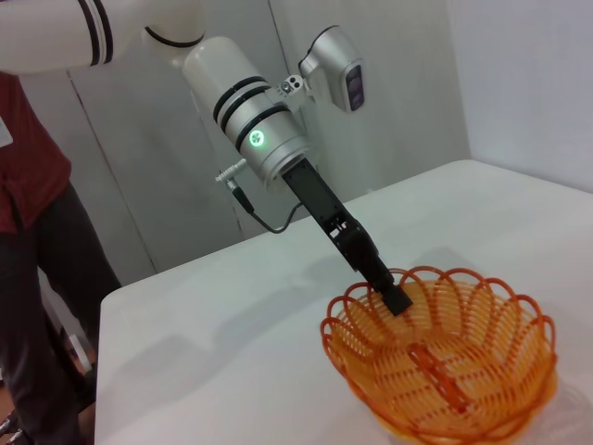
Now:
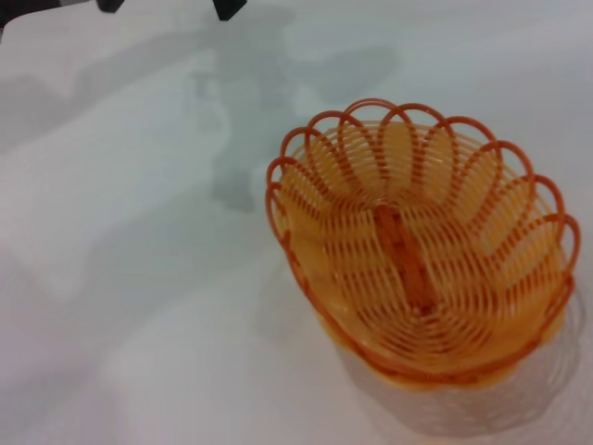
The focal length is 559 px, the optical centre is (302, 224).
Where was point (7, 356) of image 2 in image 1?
out of view
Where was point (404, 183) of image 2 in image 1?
[427, 326]
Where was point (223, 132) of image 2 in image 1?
[279, 320]
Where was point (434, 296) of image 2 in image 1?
[465, 399]
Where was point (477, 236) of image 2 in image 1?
[491, 352]
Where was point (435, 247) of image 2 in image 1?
[460, 366]
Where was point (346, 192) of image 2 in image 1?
[382, 340]
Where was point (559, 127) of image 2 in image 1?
[543, 267]
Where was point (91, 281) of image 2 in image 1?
out of view
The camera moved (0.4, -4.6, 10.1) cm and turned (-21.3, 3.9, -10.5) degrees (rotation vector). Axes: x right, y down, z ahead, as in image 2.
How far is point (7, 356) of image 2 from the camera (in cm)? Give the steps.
Same point in image 1: out of view, so can't triangulate
Depth by eye ≈ 29.2 cm
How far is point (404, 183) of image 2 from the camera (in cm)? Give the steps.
Same point in image 1: (427, 326)
Lens distortion: small
Without the rotation = (427, 326) rotated by (21.3, -3.9, 10.5) degrees = (386, 134)
Shift in y = 134 − 183 = -49 px
Pixels from centre = 134 − 224 = -90 px
Depth = (focal length × move down − pixels from centre × move ahead) ÷ shift = (559 × (-4.6) − (-90) × 10.1) ÷ (-49) = (-2571.4 − (-909)) ÷ (-49) = -1662.4 ÷ (-49) = 33.9 cm
